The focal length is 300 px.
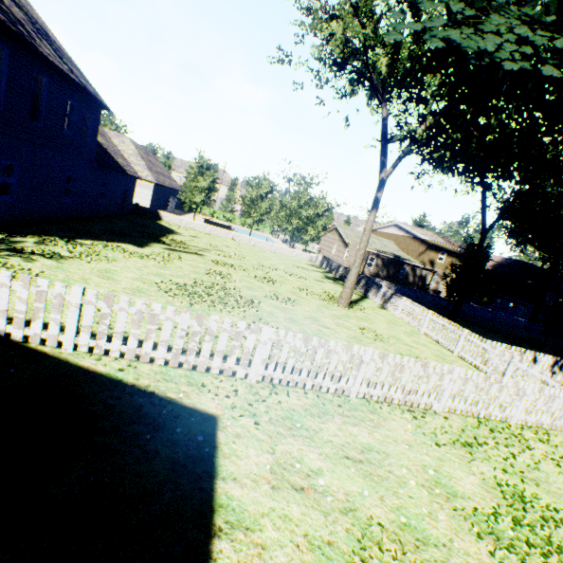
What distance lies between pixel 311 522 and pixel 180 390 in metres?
3.06

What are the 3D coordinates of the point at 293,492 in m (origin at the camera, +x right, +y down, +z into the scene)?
(0.17, 2.90, 4.12)

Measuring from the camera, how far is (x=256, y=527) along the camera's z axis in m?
3.51

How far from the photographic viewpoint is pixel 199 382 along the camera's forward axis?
236 inches

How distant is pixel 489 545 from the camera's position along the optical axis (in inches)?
164

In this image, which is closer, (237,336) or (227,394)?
(227,394)

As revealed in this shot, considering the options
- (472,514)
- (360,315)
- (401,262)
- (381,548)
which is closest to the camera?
(381,548)

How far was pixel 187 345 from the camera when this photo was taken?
725 cm

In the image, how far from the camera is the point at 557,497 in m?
5.66

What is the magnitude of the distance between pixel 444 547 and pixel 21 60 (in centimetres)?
1853

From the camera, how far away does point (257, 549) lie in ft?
10.8

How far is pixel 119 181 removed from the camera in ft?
81.3

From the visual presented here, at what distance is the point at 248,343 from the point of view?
6.31 meters

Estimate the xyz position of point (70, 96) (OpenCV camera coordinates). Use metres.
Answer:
(-10.40, -9.15, 15.36)

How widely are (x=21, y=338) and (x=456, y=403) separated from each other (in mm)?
9666

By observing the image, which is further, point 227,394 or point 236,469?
point 227,394

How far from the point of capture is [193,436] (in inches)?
181

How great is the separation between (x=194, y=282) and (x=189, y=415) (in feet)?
26.5

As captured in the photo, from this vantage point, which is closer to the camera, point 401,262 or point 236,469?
point 236,469

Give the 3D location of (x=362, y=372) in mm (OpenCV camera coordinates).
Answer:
(1885, 2102, 6959)

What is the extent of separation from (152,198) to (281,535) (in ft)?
126

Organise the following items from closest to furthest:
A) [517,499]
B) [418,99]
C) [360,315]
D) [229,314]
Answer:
[517,499] → [229,314] → [360,315] → [418,99]

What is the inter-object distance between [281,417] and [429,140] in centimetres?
1378
